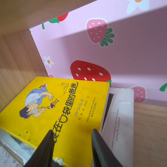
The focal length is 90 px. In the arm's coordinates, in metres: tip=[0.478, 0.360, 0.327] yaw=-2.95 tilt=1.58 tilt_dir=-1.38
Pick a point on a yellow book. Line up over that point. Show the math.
Yellow book: pixel (56, 110)
Spot straight below the gripper: (79, 156)
Gap right in the image: about -0.034 m
Gap up in the image: about 0.069 m
Image right, in the arm's axes = (cos(yaw), sin(yaw)) = (cos(-2.95), sin(-2.95)) = (-0.982, -0.190)
Image up, in the arm's axes = (-sin(yaw), cos(yaw)) = (0.190, -0.982)
Move = gap right * image right + gap up * image up = -0.034 * (-0.982, -0.190) + 0.069 * (0.190, -0.982) = (0.046, -0.061) m
Goal = tip + move = (0.478, 0.360) + (0.046, -0.061) = (0.524, 0.299) m
Distance to move = sqrt(0.046^2 + (-0.061)^2) = 0.076 m
Lined up to begin with (within 0.02 m)? 0.076 >= 0.02, so no
